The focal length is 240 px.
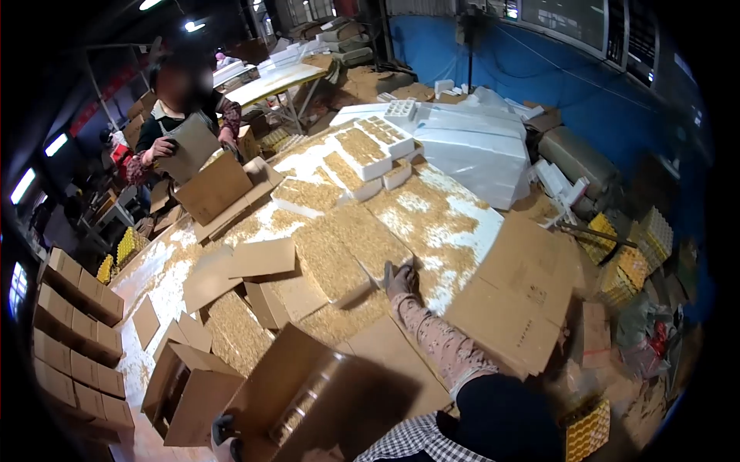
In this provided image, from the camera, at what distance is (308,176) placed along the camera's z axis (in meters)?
1.028

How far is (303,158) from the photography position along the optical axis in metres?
1.138

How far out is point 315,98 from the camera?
3513 millimetres

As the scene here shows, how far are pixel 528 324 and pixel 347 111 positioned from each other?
1.909 m

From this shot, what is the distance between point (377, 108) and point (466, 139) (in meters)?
0.746

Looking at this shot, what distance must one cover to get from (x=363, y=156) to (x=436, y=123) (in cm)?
85.1

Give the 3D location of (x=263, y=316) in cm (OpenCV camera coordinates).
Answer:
(-28.3, 26.2, 59.8)

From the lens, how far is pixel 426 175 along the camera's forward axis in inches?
36.57

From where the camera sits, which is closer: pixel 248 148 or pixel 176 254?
pixel 176 254

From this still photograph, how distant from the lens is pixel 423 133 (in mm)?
1319

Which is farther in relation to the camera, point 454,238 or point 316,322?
point 454,238

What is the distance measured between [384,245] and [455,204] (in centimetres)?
34.5

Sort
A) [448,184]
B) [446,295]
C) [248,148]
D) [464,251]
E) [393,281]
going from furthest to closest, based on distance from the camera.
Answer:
[248,148] > [448,184] > [464,251] > [446,295] > [393,281]

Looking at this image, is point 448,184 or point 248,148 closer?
point 448,184

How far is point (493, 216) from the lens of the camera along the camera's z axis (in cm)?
76.4

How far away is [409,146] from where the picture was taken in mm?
878

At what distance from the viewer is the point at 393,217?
2.720ft

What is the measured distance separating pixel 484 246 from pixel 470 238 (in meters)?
0.055

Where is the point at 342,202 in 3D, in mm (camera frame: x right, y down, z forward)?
(-70, -75, 803)

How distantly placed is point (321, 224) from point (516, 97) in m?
2.848

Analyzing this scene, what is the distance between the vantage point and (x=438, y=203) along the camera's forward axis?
0.833 m

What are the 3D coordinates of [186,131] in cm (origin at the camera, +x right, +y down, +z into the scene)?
(-66.1, -34.8, 65.7)

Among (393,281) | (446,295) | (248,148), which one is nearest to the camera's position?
(393,281)
